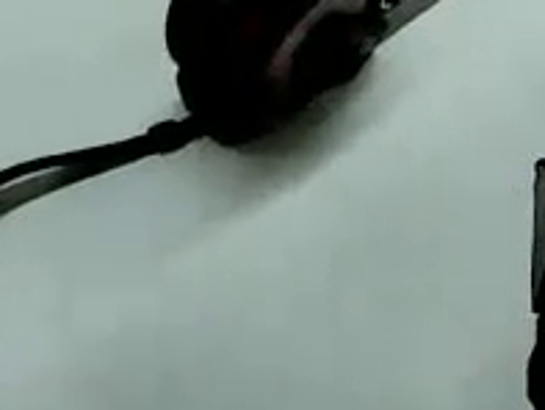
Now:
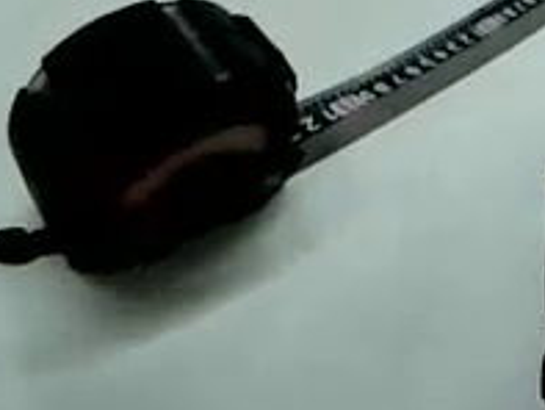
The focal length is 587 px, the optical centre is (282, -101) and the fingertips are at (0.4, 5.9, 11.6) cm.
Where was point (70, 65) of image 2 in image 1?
out of view
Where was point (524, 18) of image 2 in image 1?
out of view
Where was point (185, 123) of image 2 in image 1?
out of view
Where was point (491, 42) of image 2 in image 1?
out of view
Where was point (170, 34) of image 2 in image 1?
out of view
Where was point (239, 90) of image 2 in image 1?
out of view
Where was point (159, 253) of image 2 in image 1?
[287, 115]
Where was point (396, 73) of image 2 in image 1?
out of view
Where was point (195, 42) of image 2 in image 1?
out of view
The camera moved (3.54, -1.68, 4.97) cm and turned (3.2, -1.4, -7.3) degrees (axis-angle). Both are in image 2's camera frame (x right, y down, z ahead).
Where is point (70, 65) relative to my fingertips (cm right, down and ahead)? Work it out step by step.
In image 1: out of view, so can't triangulate
Depth ≈ 14.1 cm
Right of the camera ≈ -5.5 cm
Down from the camera ≈ 4.3 cm
From the fingertips = (right, down, depth) - fingertips = (-5.5, 4.3, 14.1) - (0.4, 5.9, 11.6) = (-5.9, -1.6, 2.5) cm
Between the fingers? no
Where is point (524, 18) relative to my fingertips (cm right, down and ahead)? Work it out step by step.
In image 1: out of view, so can't triangulate
Depth ≈ 29.5 cm
Right of the camera ≈ 13.2 cm
Down from the camera ≈ 6.5 cm
From the fingertips = (right, down, depth) - fingertips = (13.2, 6.5, 29.5) - (0.4, 5.9, 11.6) = (12.8, 0.6, 17.9) cm
Between the fingers? no
